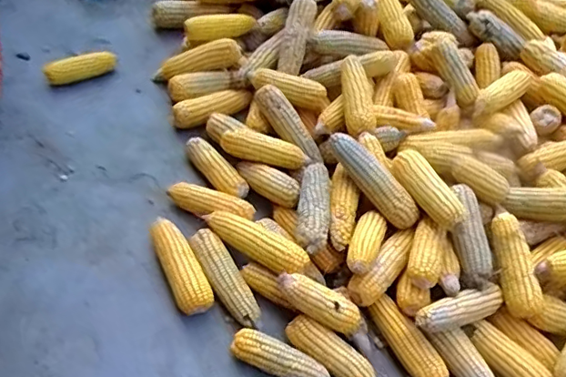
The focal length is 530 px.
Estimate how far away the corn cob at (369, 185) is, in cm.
88.1
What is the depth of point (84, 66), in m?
1.026
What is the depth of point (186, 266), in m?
0.822
